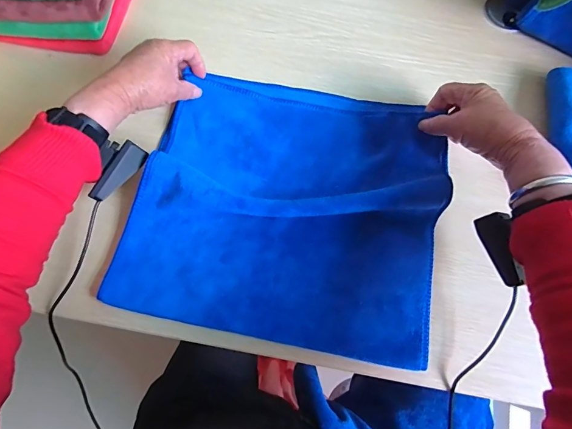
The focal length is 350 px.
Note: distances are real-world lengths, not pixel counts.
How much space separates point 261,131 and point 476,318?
0.316 meters

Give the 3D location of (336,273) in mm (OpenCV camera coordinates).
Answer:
(53, 63, 367)

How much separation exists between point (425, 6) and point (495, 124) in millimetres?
283

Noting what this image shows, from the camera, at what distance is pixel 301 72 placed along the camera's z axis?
1.510 feet

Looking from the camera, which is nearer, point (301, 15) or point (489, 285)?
point (489, 285)

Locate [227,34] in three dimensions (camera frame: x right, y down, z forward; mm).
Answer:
(-79, -243, 471)

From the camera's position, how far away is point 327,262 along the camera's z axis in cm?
37.1

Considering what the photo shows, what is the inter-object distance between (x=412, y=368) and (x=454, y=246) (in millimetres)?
139

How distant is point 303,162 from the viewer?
408 mm

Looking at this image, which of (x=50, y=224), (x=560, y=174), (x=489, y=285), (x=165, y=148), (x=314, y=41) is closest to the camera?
(x=560, y=174)

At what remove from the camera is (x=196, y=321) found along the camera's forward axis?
0.356 m

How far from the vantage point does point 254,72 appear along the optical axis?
458 millimetres

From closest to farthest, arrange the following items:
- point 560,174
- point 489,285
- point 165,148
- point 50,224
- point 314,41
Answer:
point 560,174 → point 50,224 → point 489,285 → point 165,148 → point 314,41

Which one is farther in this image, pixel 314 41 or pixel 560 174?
pixel 314 41

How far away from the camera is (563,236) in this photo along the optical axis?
252 millimetres

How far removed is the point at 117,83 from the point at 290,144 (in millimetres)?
190

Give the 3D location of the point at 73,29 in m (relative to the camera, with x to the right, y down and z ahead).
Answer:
(-0.259, -0.225, 0.426)

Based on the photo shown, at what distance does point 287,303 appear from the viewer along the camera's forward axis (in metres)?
0.359

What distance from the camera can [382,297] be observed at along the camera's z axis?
35.8 cm

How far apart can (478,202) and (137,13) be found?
20.62 inches

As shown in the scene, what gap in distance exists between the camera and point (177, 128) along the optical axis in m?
0.419

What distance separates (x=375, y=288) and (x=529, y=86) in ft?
1.121
